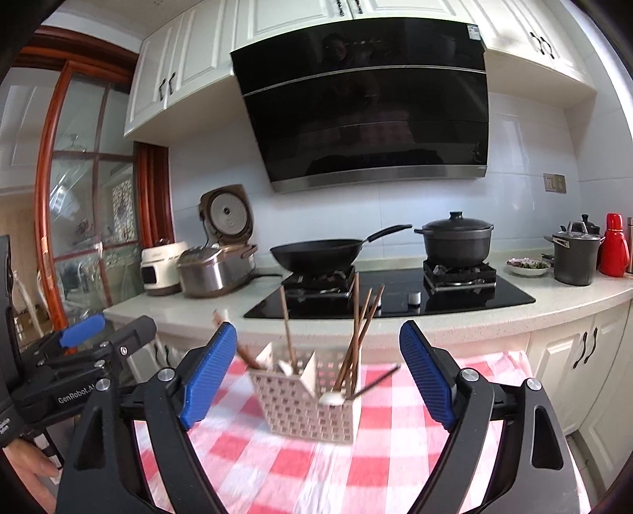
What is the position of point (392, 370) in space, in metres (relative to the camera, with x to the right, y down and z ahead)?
(0.070, 0.102, 0.206)

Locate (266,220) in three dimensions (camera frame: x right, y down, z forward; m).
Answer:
(-0.246, -0.196, 1.136)

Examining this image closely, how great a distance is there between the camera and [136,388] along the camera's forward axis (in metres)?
0.068

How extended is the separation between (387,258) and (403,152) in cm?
45.7

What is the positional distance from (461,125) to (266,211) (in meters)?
0.927

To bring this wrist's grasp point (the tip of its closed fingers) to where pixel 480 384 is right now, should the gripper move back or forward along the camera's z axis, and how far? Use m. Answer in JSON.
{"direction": "back", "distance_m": 0.062}

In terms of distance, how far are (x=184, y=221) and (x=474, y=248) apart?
1.410 metres

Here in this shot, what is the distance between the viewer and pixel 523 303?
0.450 m

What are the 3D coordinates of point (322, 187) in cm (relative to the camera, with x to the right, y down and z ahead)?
(2.1, -32.7, 104.3)

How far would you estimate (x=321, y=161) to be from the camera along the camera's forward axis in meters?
0.886

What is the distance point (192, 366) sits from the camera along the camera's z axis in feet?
0.277

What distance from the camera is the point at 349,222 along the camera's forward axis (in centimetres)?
104.6

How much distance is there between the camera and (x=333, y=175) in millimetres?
917

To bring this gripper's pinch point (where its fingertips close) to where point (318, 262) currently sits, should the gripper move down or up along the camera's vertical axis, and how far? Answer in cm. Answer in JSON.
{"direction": "up", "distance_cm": 3.4}

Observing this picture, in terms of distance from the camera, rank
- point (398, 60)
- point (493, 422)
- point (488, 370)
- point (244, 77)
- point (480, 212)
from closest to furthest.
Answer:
1. point (493, 422)
2. point (488, 370)
3. point (398, 60)
4. point (244, 77)
5. point (480, 212)

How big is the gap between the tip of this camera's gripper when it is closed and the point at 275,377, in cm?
21.2

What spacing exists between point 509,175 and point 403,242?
0.633m

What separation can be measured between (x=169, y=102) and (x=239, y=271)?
0.827 meters

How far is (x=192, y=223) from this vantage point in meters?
1.251

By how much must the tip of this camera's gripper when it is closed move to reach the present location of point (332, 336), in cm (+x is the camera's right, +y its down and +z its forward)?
(3.1, 12.1, 37.1)

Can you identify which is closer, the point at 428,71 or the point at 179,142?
the point at 428,71

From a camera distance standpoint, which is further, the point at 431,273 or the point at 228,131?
the point at 228,131

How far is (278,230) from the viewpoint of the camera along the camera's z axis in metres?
1.132

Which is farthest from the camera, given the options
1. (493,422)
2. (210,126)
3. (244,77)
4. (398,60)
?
(210,126)

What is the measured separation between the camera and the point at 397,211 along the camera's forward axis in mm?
989

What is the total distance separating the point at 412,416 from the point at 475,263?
1.597ft
